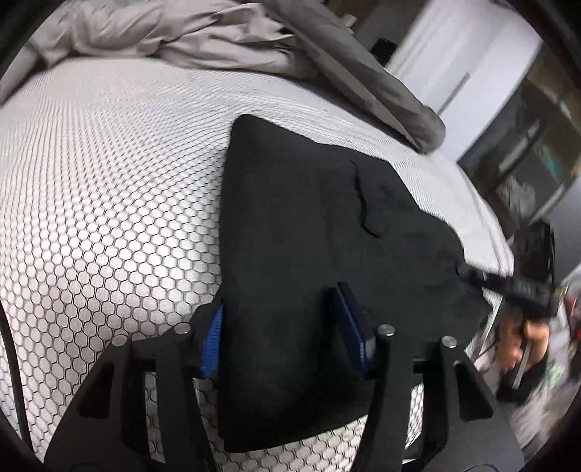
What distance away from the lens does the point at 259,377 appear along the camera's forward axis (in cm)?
10.5

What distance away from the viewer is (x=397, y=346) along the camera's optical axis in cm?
6.4

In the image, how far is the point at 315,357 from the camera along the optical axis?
0.120 metres

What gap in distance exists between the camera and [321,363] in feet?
0.386

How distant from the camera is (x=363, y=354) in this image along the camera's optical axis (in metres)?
0.069

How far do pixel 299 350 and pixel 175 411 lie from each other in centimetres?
9.2

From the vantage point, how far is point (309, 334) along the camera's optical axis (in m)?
0.127

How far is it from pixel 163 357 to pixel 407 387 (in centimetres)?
7.6

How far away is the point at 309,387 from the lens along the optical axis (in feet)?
0.357

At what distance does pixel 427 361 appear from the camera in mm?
61

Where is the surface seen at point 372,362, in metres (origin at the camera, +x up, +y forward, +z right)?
(-0.045, 0.065, 0.030)

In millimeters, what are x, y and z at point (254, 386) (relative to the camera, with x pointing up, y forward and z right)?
(-84, 102, -18)

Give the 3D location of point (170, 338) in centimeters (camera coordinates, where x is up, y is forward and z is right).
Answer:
(-3.7, 6.6, -4.2)

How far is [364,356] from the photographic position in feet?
0.223

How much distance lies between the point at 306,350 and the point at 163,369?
0.297 feet
